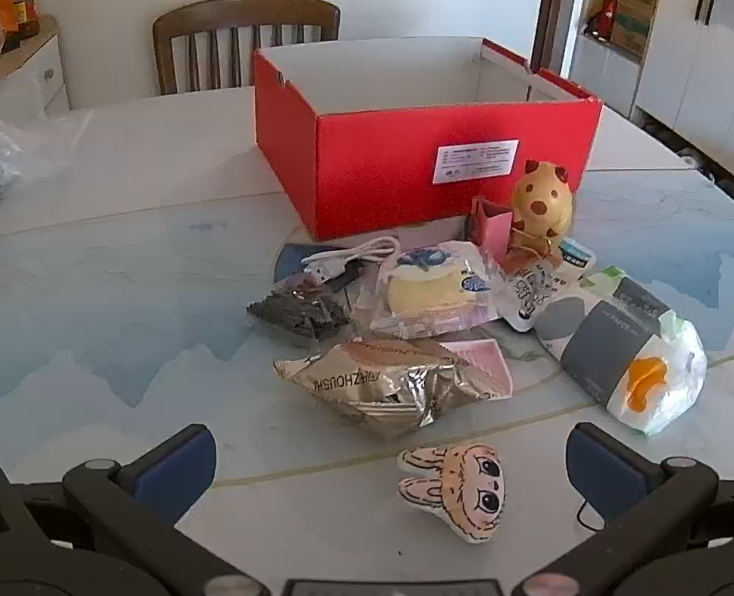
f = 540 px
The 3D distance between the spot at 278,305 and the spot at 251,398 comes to sixty-seven millimetres.
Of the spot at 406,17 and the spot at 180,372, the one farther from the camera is the spot at 406,17.
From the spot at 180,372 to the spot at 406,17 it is one thousand two hundred fifty-seven millimetres.
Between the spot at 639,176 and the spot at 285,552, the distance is five hundred fifty-seven millimetres.
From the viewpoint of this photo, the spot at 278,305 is three hundred fifty-four millimetres away.
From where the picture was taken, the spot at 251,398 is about three hundred seventeen millimetres away.
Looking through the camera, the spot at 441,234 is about four hundred fifty-six millimetres away.
